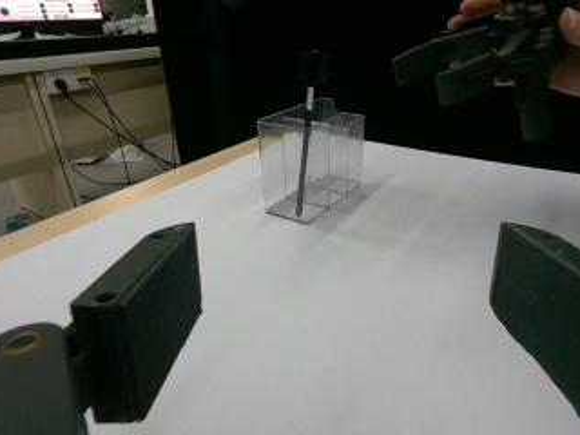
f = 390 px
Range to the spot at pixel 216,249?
37.2 centimeters.
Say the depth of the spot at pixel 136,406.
7.0 centimeters or so.
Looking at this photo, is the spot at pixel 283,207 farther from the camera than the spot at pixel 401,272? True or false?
True
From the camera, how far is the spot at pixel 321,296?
The spot at pixel 321,296 sits about 30.5 centimeters away.
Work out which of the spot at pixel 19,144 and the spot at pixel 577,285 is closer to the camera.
Pretty sure it's the spot at pixel 577,285.
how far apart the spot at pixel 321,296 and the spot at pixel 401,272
They're about 7.5 centimeters apart.
